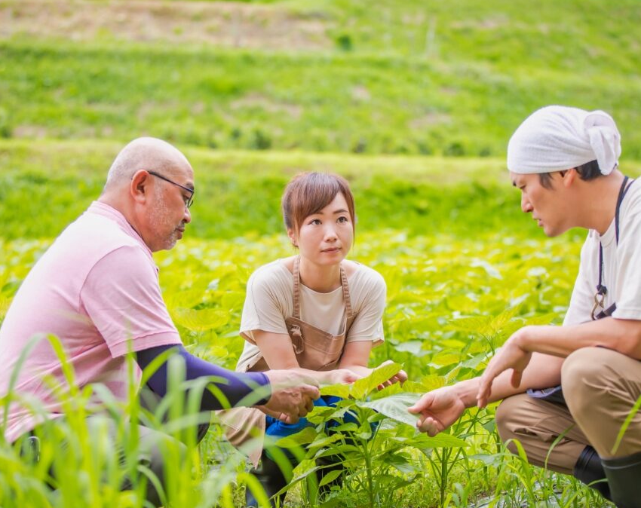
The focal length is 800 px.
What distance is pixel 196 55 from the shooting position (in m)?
18.7

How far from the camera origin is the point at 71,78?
17.3 meters

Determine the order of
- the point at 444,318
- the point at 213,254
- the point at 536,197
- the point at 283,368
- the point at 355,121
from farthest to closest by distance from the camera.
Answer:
the point at 355,121 → the point at 213,254 → the point at 444,318 → the point at 283,368 → the point at 536,197

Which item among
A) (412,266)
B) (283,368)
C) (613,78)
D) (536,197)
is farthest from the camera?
(613,78)

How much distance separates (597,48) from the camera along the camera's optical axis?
22205 millimetres

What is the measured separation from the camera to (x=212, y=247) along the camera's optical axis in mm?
6867

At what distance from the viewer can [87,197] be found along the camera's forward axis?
36.5ft

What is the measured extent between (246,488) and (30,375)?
0.75 meters

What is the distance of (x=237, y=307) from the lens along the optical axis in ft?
10.5

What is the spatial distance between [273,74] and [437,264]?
14.2 meters

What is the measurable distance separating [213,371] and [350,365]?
1.99ft

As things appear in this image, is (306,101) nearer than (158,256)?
No

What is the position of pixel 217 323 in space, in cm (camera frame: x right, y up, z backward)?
(-31, -21, -236)

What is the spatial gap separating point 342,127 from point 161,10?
322 inches

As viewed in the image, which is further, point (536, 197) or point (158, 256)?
point (158, 256)

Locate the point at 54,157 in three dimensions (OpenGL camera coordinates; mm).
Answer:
(-4114, 1499, -12367)

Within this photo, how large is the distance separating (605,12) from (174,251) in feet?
71.4

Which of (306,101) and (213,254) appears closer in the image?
(213,254)

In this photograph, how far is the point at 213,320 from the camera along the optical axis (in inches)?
92.8

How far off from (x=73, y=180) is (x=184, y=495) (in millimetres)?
10998

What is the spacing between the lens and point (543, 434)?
188cm

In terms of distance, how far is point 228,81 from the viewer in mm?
17310

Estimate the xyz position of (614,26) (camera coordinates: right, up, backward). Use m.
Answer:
(8.63, 6.66, -23.70)
